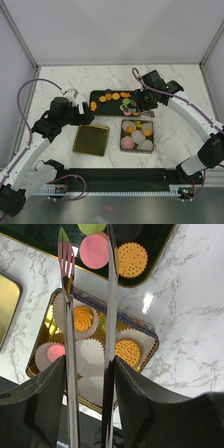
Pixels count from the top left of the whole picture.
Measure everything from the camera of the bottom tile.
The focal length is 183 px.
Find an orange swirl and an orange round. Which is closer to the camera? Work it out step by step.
Orange swirl: pixel (83, 317), depth ~ 29.4 cm
Orange round: pixel (132, 259), depth ~ 25.5 cm
Compare the depths: 25.5 < 29.4
Answer: orange round
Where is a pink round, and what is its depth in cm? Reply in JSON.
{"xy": [96, 250], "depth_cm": 25.0}
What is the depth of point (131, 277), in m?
0.265
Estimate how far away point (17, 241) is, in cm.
27.0
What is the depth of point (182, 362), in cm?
31.2
